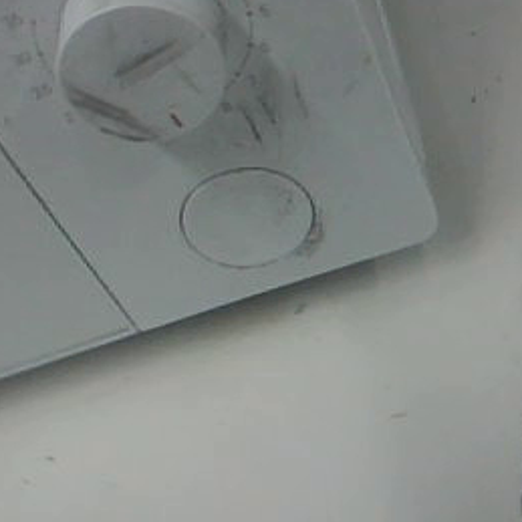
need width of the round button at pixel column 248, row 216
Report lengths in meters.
0.04
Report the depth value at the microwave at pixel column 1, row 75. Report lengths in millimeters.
233
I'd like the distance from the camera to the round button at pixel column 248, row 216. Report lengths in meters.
0.26
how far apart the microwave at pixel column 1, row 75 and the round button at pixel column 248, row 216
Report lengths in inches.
3
